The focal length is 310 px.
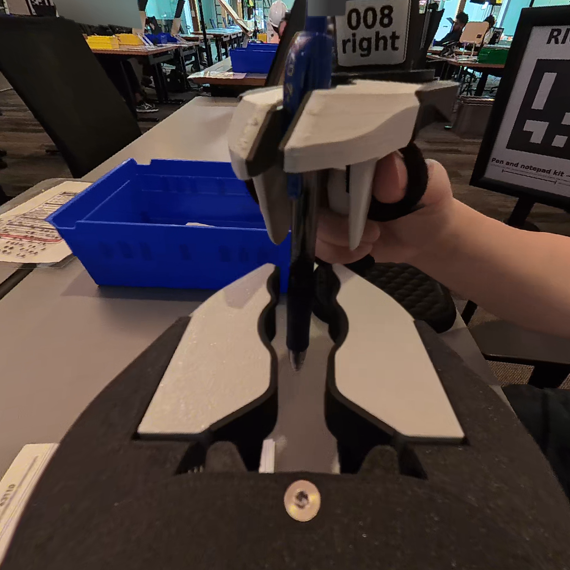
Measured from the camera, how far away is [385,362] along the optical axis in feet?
0.257

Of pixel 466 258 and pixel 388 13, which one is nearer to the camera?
pixel 388 13

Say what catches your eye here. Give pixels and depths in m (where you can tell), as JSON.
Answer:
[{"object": "counter", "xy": [40, 355], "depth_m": 0.337}, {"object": "blue bin", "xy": [162, 225]}]

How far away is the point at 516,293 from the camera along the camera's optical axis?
0.258m

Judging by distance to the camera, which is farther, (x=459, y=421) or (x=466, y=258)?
(x=466, y=258)

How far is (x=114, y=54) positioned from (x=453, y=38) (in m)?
4.417

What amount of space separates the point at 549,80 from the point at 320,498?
763 millimetres

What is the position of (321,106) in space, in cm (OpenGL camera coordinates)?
(1.0, 4.6, -7.8)

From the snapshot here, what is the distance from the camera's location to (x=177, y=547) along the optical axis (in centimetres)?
4.5

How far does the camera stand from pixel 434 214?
179 mm

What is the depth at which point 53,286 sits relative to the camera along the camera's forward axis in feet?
1.390

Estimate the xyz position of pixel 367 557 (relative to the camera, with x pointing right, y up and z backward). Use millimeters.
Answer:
(12, -39, -43)

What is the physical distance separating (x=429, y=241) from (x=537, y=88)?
1.920 feet

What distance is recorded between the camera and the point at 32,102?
91.9cm

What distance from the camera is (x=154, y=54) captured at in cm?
379.9

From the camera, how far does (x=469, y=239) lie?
225 millimetres
